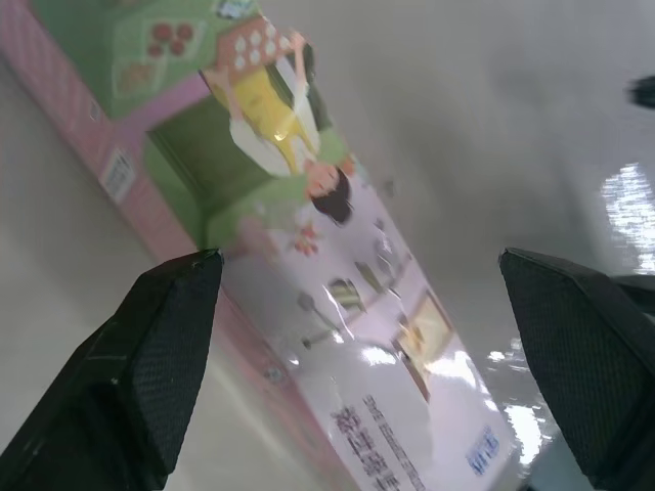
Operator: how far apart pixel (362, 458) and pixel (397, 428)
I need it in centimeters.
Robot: Around 1.3 centimeters.
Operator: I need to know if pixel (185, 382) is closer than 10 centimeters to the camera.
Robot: Yep.
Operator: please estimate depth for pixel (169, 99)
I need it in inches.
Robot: Around 3.6 inches.
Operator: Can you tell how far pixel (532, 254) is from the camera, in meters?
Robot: Around 0.095 meters.
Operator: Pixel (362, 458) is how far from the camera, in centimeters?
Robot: Around 10.8 centimeters.
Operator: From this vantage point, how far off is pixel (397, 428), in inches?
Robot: Around 4.4 inches.
